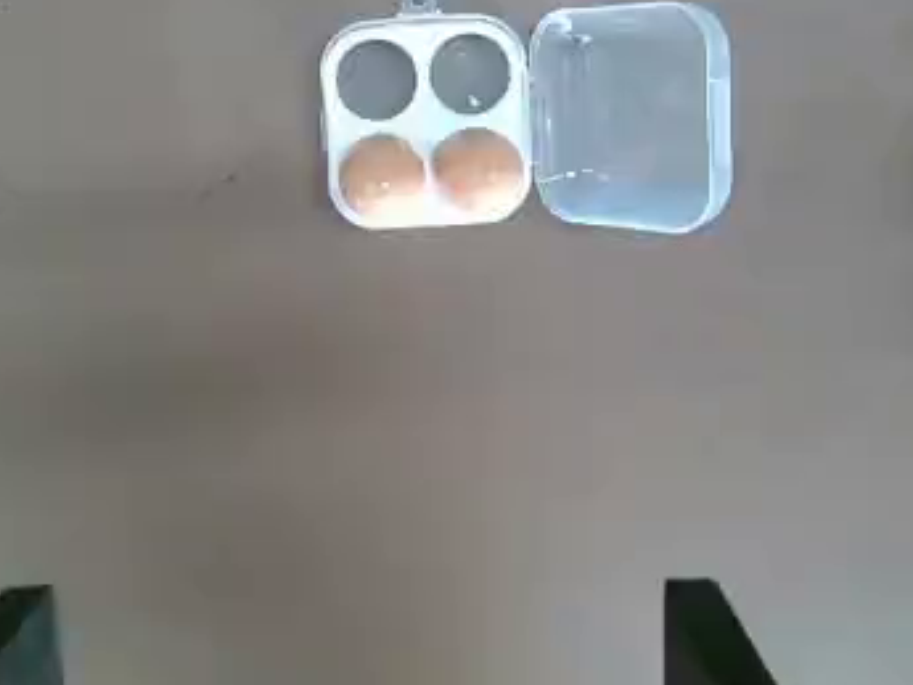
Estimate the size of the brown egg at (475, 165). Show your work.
Actual span ≈ 4.8 cm
Endpoints: (447, 137), (514, 204)
Apparent span = √((514 - 447)² + (204 - 137)²) = 95 px
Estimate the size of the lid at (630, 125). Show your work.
Actual span ≈ 10.2 cm
Endpoints: (627, 6), (634, 228)
Apparent span = √((634 - 627)² + (228 - 6)²) = 222 px
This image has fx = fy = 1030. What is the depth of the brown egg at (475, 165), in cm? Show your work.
Depth = focal length · actual span / apparent span = 1030 · 4.8 / 95 = 52.0 cm
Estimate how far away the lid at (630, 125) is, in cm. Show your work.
Depth = focal length · actual span / apparent span = 1030 · 10.2 / 222 = 47.3 cm
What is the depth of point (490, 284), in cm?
55.7
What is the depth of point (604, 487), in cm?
57.8
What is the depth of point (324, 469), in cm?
57.3
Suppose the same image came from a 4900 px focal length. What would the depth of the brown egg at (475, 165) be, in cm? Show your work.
Depth = focal length · actual span / apparent span = 4900 · 4.8 / 95 = 247.6 cm
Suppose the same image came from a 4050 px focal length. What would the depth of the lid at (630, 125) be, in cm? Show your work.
Depth = focal length · actual span / apparent span = 4050 · 10.2 / 222 = 186.1 cm
